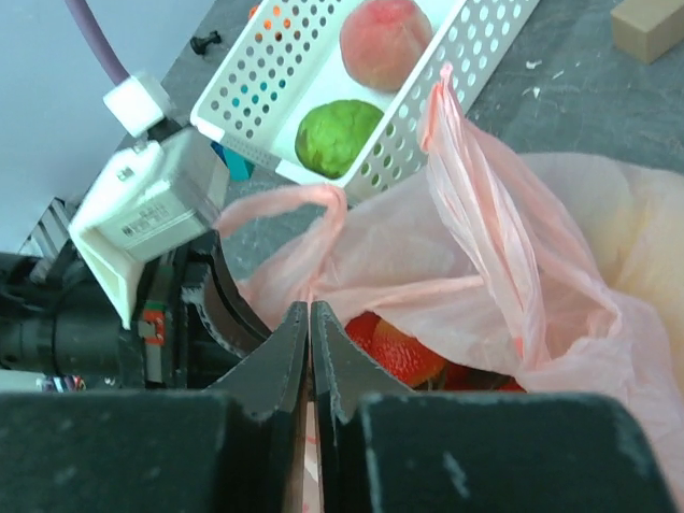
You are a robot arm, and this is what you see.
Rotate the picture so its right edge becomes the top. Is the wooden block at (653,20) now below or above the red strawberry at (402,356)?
Above
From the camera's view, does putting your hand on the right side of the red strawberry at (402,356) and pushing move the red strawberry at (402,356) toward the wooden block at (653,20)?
No
